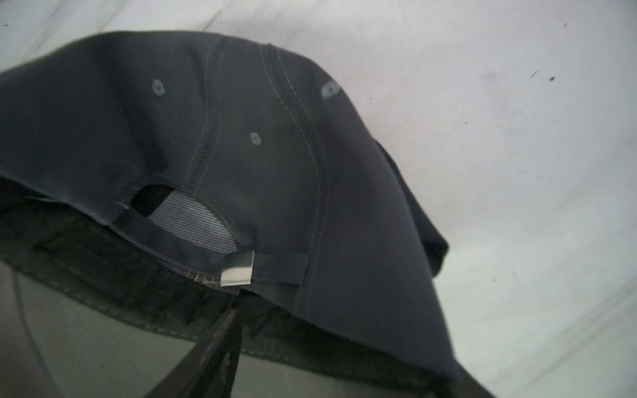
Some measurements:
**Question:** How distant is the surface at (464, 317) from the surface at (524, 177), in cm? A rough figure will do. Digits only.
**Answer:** 10

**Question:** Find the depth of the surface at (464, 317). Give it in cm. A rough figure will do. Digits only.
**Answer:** 15

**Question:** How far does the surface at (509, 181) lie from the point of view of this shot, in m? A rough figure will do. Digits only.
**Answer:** 0.15

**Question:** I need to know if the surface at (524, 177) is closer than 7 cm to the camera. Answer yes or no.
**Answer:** no

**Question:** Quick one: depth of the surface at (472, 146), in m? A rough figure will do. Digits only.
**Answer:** 0.16

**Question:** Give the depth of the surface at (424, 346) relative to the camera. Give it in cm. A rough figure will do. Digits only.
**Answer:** 7

